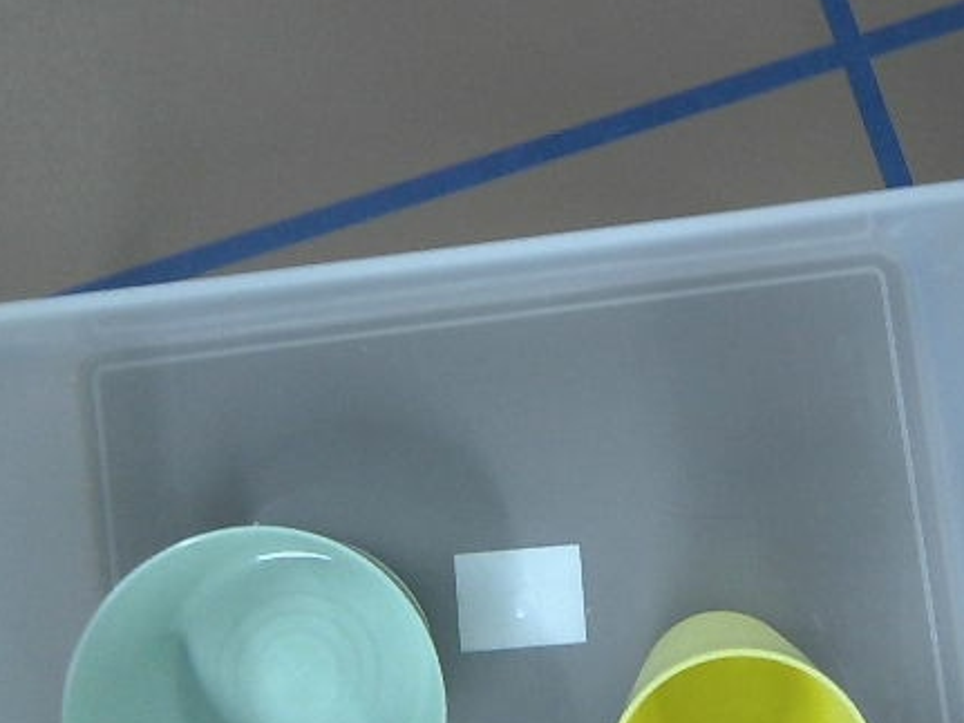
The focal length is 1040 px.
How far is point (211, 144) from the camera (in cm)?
38.7
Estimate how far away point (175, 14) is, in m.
0.390
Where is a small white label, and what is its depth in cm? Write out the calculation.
Location: (524, 594)
Edges: (459, 603), (581, 593)
Apparent size = √((581 − 459)² + (603 − 593)²) = 122 px
Real size ≈ 4.4 cm
Depth = focal length × real size / apparent size = 1040 × 4.4 / 122 = 37.5 cm
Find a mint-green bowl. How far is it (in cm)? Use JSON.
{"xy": [256, 677], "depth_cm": 37.0}
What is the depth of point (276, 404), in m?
0.379
